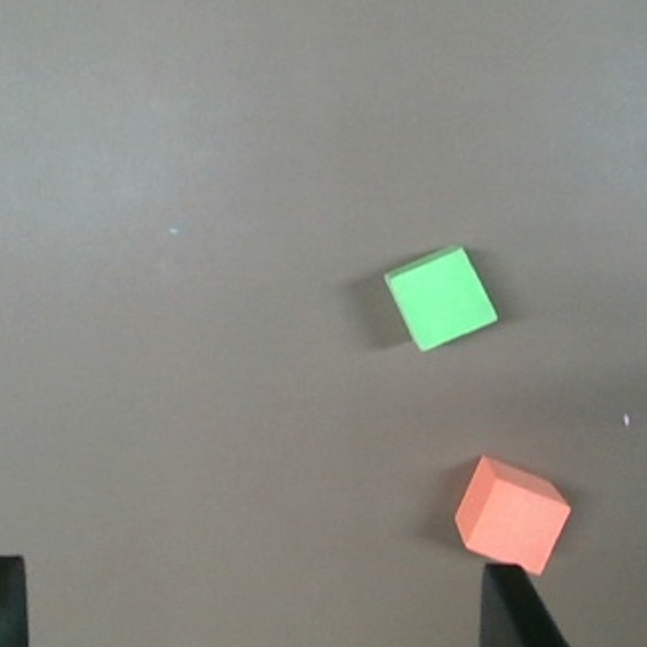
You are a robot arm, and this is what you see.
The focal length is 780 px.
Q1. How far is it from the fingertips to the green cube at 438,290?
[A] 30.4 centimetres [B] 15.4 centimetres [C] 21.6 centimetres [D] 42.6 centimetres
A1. [D]

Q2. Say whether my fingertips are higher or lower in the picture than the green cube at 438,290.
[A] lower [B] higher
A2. [A]

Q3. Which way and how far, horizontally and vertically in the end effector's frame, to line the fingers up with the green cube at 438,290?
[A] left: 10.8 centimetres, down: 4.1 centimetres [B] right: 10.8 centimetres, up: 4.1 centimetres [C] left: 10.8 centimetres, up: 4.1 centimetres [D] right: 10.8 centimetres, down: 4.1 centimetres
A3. [B]

